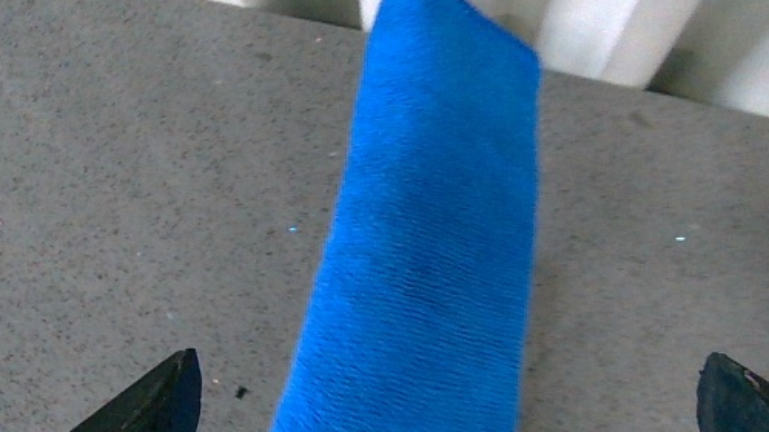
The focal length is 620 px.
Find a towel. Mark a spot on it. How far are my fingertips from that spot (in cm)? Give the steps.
Where the fingertips would meet: pixel (443, 376), depth ~ 10.2 cm
Towel: pixel (413, 332), depth ~ 24.8 cm
Ahead = object depth - fingertip depth = 24.8 - 10.2 = 14.6 cm
Right of the fingertips ~ 0.1 cm
Down from the fingertips ~ 1.3 cm
Distance = sqrt(ahead**2 + right**2 + down**2) = sqrt(14.6**2 + 0.1**2 + 1.3**2) = 14.7 cm
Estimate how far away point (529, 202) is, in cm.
29.5
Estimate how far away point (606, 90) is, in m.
0.456
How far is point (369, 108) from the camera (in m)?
0.296
